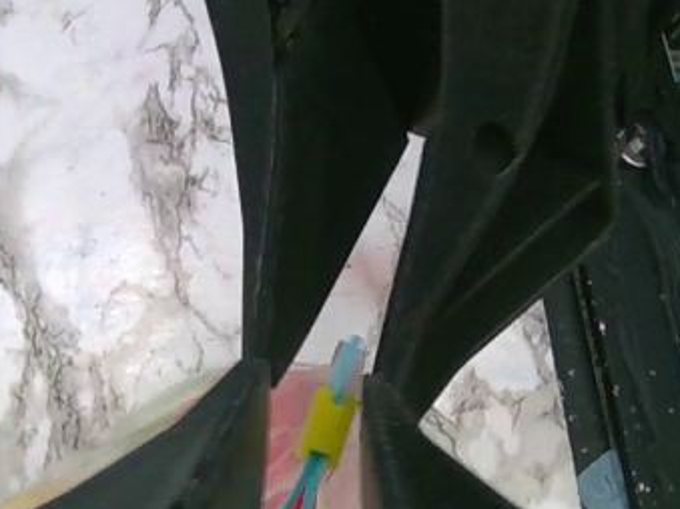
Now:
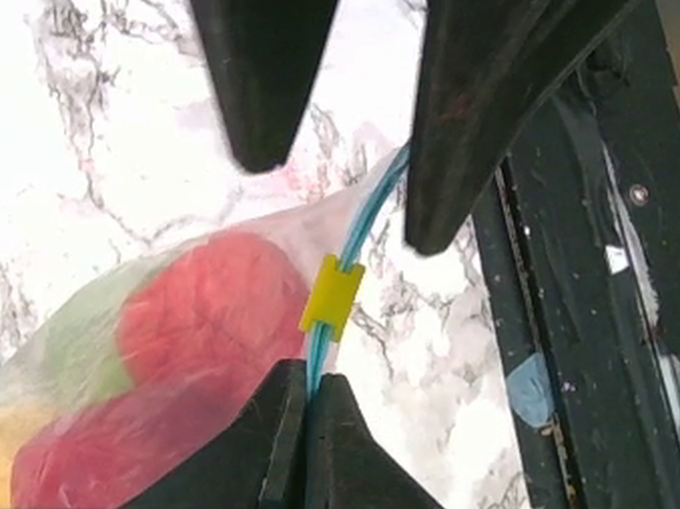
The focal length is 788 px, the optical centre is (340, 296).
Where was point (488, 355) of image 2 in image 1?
[559, 454]
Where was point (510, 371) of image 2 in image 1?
[582, 469]
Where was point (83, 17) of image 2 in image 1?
[175, 124]
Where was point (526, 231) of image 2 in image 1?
[601, 327]
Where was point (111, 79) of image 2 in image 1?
[199, 182]
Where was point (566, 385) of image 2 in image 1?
[641, 486]
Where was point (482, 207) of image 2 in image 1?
[556, 301]
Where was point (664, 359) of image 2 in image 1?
out of view
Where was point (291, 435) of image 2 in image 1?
on the gripper
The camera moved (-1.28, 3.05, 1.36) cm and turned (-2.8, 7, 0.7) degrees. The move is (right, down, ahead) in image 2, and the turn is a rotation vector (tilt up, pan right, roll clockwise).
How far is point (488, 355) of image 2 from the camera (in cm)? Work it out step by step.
In image 1: (559, 454)
Lens distortion: small
Corrected for the turn = (559, 454) rotated by (2.8, -7, -0.7) degrees = (458, 409)
Shift in y = 409 − 355 = 54 px
Pixels from centre = 409 − 296 = 113 px
Depth = (focal length × move down − pixels from centre × move ahead) ÷ shift = (788 × 3.05 − 113 × 1.36) ÷ 54 = (2403.4 − 153.68) ÷ 54 = 2249.72 ÷ 54 = 41.7 cm
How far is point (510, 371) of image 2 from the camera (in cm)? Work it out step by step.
In image 1: (582, 469)
Lens distortion: small
Corrected for the turn = (582, 469) rotated by (2.8, -7, -0.7) degrees = (480, 422)
Shift in y = 422 − 371 = 51 px
Pixels from centre = 422 − 296 = 126 px
Depth = (focal length × move down − pixels from centre × move ahead) ÷ shift = (788 × 3.05 − 126 × 1.36) ÷ 51 = (2403.4 − 171.36) ÷ 51 = 2232.04 ÷ 51 = 43.8 cm
